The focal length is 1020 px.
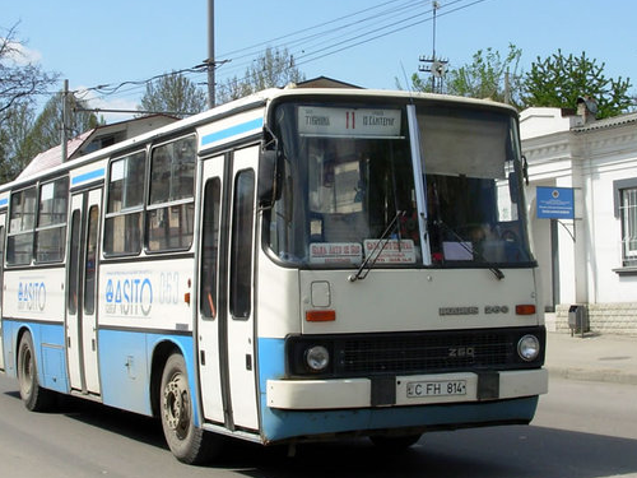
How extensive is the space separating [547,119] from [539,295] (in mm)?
17888

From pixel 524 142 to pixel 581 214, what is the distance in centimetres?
270

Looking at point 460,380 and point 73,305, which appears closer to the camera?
point 460,380

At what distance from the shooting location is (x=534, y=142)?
25334 millimetres

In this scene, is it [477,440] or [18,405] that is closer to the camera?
[477,440]

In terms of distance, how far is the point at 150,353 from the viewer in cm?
947

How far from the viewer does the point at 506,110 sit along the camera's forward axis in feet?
27.4

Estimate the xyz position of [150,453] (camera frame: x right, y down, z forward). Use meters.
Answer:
(-1.62, 2.07, 9.78)

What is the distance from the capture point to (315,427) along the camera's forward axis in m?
7.36

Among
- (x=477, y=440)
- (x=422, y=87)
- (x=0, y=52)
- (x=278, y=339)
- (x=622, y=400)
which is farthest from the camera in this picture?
(x=0, y=52)

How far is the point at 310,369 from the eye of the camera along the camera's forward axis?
286 inches

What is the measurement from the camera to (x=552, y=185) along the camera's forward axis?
2527cm

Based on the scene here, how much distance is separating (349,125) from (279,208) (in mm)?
857

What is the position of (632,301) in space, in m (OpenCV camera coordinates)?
(7.00, 1.39, 22.87)

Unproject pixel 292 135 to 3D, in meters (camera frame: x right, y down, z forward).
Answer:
(-0.19, -0.77, 7.57)

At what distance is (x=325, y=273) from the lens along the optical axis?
737 cm

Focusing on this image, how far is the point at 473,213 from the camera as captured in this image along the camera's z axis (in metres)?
7.99

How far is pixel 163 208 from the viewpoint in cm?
949

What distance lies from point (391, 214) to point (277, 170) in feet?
3.10

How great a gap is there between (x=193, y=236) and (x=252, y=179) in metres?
1.14

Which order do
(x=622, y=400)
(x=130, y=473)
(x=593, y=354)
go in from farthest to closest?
(x=593, y=354) > (x=622, y=400) > (x=130, y=473)

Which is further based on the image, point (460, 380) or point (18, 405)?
point (18, 405)

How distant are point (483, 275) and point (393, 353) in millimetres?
975
